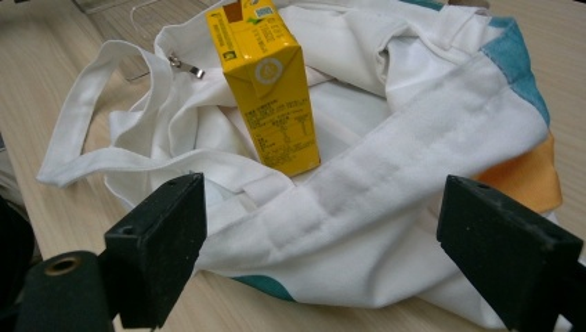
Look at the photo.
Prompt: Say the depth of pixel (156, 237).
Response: 6.7 centimeters, roughly.

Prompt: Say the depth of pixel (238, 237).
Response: 15.6 centimeters, roughly.

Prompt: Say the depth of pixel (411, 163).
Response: 14.3 centimeters, roughly.

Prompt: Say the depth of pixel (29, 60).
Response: 37.3 centimeters, roughly.

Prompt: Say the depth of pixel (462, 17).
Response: 21.7 centimeters, roughly.

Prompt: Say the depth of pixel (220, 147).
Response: 24.2 centimeters, roughly.

